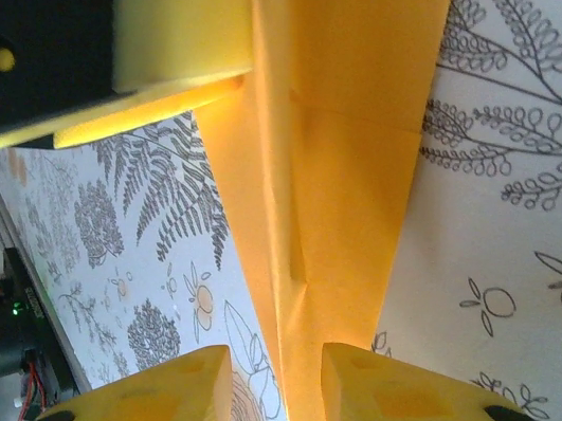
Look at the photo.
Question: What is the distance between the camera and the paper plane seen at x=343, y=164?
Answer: 10.0 centimetres

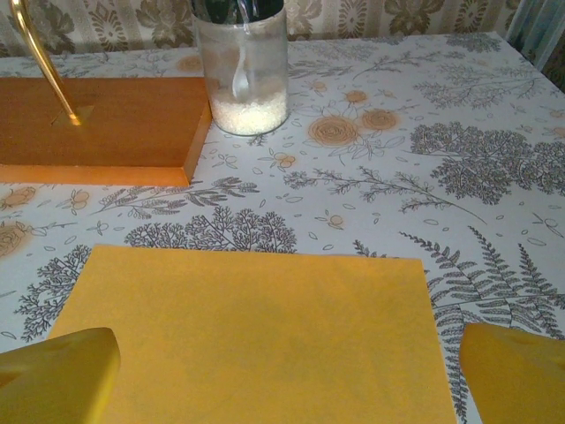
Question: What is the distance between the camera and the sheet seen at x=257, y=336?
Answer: 17.2 centimetres

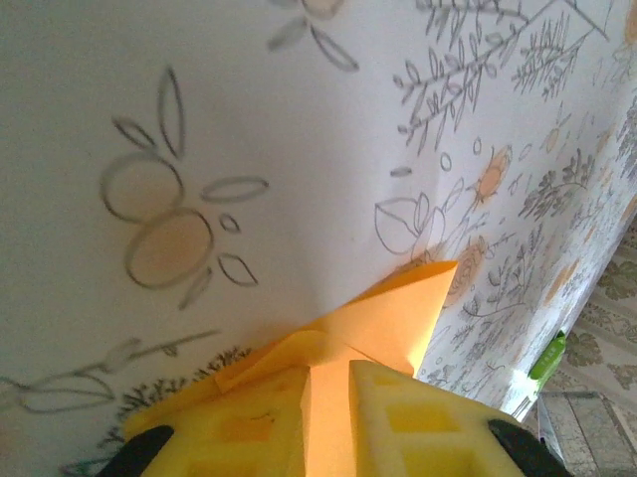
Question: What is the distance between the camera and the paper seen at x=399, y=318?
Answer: 11.3 centimetres

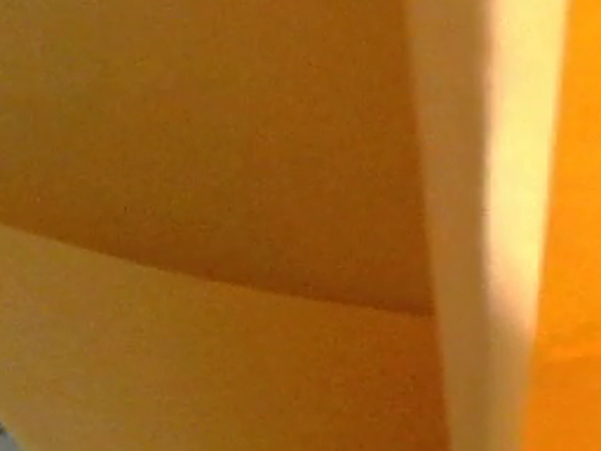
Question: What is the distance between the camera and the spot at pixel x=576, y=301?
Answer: 9.0 centimetres

